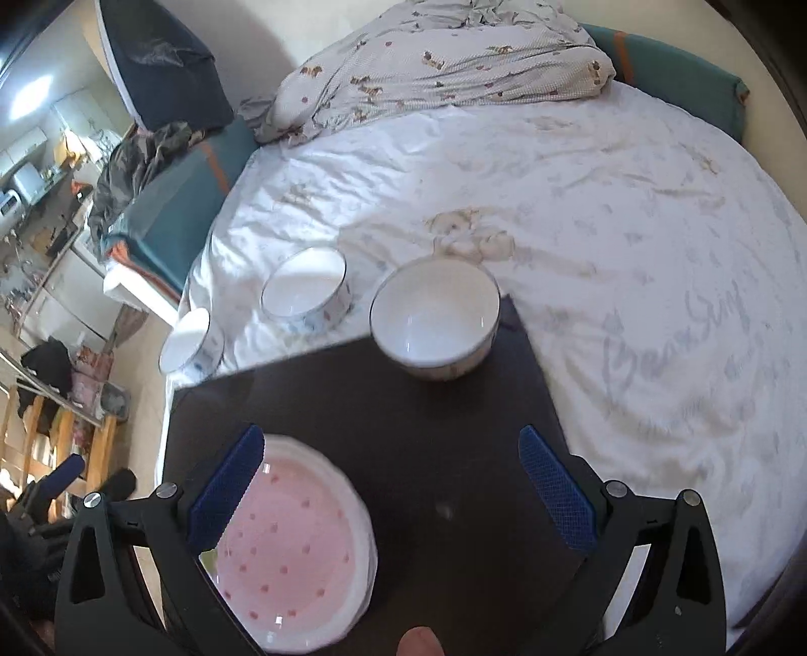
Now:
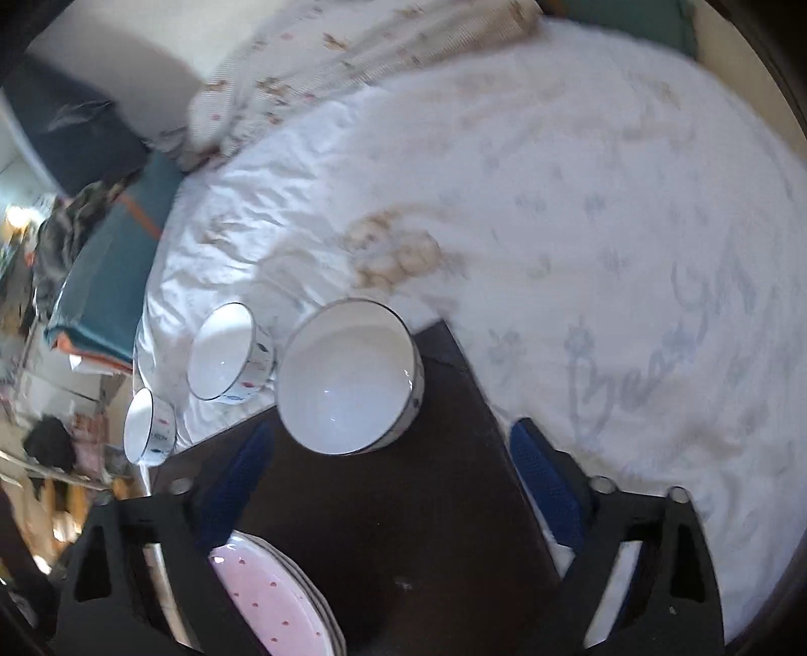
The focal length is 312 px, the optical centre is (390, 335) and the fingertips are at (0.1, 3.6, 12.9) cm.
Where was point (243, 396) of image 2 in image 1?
[317, 326]
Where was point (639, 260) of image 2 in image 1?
[662, 281]
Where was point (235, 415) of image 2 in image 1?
[298, 346]
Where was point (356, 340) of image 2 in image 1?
[451, 287]
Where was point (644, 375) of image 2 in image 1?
[660, 356]
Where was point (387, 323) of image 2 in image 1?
[478, 280]
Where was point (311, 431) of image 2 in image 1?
[403, 346]
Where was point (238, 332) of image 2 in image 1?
[325, 272]
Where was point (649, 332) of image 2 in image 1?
[664, 328]
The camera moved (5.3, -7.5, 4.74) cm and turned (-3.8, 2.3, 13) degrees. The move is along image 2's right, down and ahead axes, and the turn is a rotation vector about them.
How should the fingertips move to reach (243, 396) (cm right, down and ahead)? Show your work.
Same point in image 1: (317, 326)
Lens distortion: too large to triangulate
Depth by eye ≈ 29.2 cm
Right of the camera ≈ -15.2 cm
Down from the camera ≈ 6.2 cm
From the fingertips = (right, down, depth) - fingertips = (-15.2, 6.2, 29.2) - (0.1, 3.6, 12.9) = (-15.3, 2.6, 16.3) cm
Is that point where the fingertips would close? no
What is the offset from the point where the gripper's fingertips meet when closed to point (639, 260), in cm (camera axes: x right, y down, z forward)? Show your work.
Same point in image 1: (662, 281)
Lens distortion: too large to triangulate
Depth by eye ≈ 19.0 cm
Right of the camera ≈ 20.5 cm
Down from the camera ≈ -6.2 cm
From the fingertips = (right, down, depth) - fingertips = (20.5, -6.2, 19.0) - (0.1, 3.6, 12.9) = (20.4, -9.8, 6.1) cm
Is that point where the fingertips would close? no
